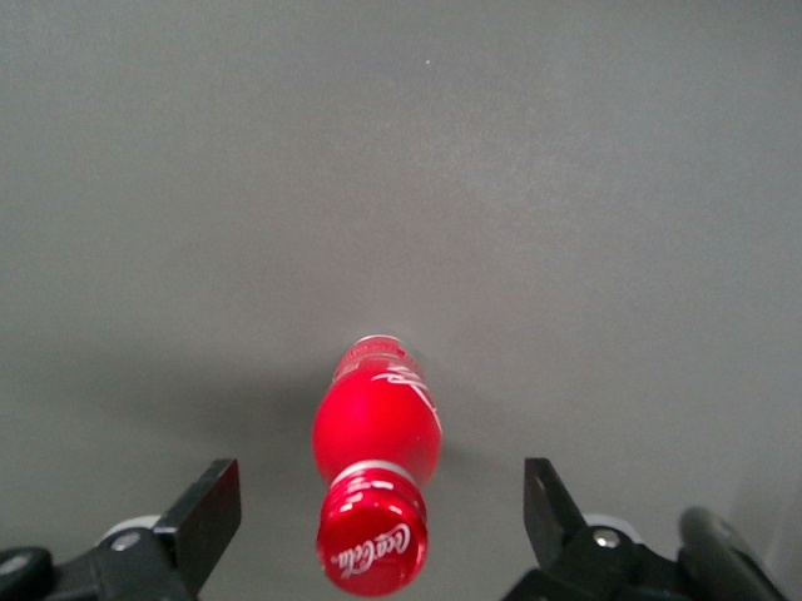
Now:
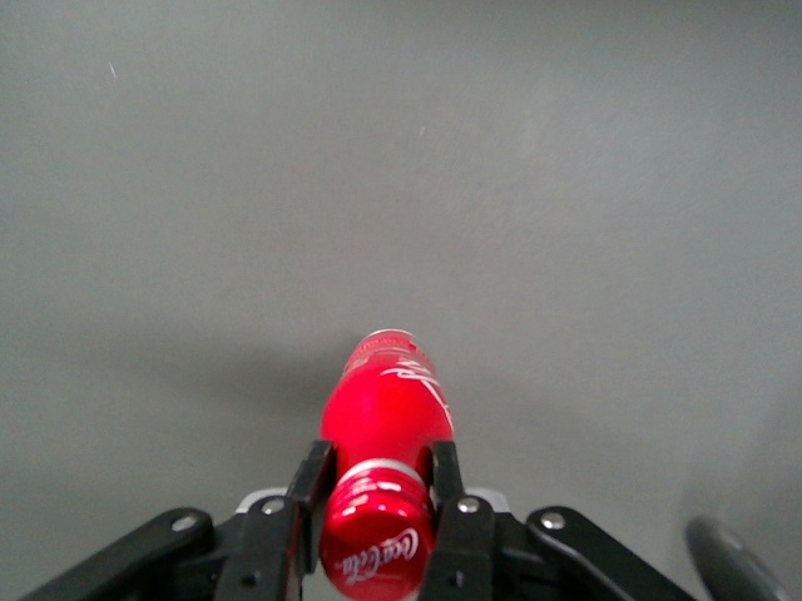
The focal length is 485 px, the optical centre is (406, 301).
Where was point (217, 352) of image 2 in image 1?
[170, 331]
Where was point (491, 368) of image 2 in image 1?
[509, 353]
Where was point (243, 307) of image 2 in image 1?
[204, 274]
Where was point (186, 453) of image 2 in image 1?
[128, 459]
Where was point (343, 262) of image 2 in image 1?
[331, 220]
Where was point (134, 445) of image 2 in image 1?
[61, 449]
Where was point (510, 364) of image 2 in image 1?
[532, 348]
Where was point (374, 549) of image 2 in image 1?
moved
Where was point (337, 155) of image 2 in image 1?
[325, 88]
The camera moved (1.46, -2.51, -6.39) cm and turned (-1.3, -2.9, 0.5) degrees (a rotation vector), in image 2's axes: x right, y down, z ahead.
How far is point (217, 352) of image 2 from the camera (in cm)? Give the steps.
In image 1: (170, 331)
Lens distortion: small
Corrected for the turn = (170, 331) rotated by (1.3, 2.9, -0.5) degrees = (200, 321)
Shift in y = 321 − 352 = -31 px
Pixels from centre = 321 − 301 = 20 px
Depth = (focal length × move down − pixels from centre × move ahead) ÷ shift = (485 × (-2.51) − 20 × (-6.39)) ÷ (-31) = (-1217.35 − (-127.8)) ÷ (-31) = -1089.55 ÷ (-31) = 35.1 cm
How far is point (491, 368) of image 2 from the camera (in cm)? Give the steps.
In image 1: (509, 353)
Lens distortion: small
Corrected for the turn = (509, 353) rotated by (1.3, 2.9, -0.5) degrees = (535, 341)
Shift in x = 535 − 491 = 44 px
Pixels from centre = 535 − 406 = 129 px
Depth = (focal length × move right − pixels from centre × move ahead) ÷ shift = (485 × 1.46 − 129 × (-6.39)) ÷ 44 = (708.1 − (-824.31)) ÷ 44 = 1532.41 ÷ 44 = 34.8 cm
